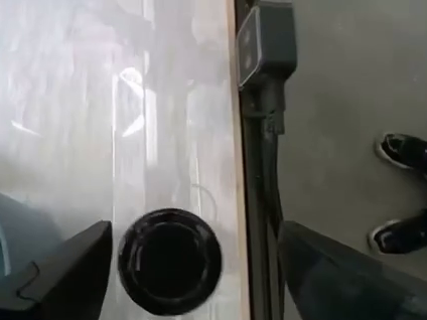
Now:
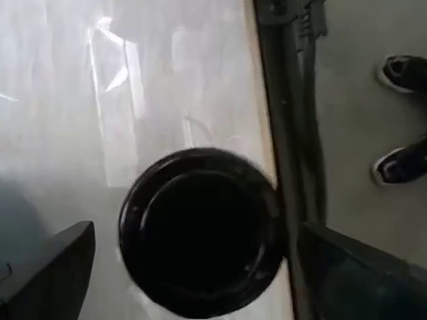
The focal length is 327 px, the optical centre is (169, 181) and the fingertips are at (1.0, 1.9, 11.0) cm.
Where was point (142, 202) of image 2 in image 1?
[135, 234]
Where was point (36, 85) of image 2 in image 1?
[65, 126]
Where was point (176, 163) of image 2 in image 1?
[164, 215]
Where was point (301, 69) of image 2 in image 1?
[269, 155]
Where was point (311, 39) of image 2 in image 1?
[274, 135]
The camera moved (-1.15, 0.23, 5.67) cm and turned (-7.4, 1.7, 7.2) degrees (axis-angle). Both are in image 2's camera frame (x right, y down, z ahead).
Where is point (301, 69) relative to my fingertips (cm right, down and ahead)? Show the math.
Match in image 1: (269, 155)
Lens distortion: small
Without the rotation = (269, 155) rotated by (7.4, -1.7, -7.2) degrees = (254, 100)
Shift in x = 254 - 301 = -47 px
Pixels from centre = 254 - 169 = 85 px
Depth = (focal length * move right - pixels from centre * move ahead) / shift = (327 * (-1.15) - 85 * 5.67) / (-47) = (-376.05 - 481.95) / (-47) = -858 / (-47) = 18.3 cm
Right of the camera = (x - centre x) * depth / focal length = (301 - 169) * 18.3 / 327 = 7.4 cm
Down from the camera = (y - centre y) * depth / focal length = (69 - 181) * 18.3 / 327 = -6.3 cm
From the fingertips = (right, down, depth) - fingertips = (7.4, -6.3, 18.3) - (1.0, 1.9, 11.0) = (6.4, -8.2, 7.3) cm
Between the fingers? no
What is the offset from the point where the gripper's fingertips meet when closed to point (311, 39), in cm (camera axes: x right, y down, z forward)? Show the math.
Match in image 1: (274, 135)
Lens distortion: small
Without the rotation = (274, 135) rotated by (7.4, -1.7, -7.2) degrees = (257, 79)
Shift in x = 257 - 311 = -54 px
Pixels from centre = 257 - 169 = 88 px
Depth = (focal length * move right - pixels from centre * move ahead) / shift = (327 * (-1.15) - 88 * 5.67) / (-54) = (-376.05 - 498.96) / (-54) = -875.01 / (-54) = 16.2 cm
Right of the camera = (x - centre x) * depth / focal length = (311 - 169) * 16.2 / 327 = 7.0 cm
Down from the camera = (y - centre y) * depth / focal length = (39 - 181) * 16.2 / 327 = -7.0 cm
From the fingertips = (right, down, depth) - fingertips = (7.0, -7.0, 16.2) - (1.0, 1.9, 11.0) = (6.0, -8.9, 5.2) cm
Between the fingers? no
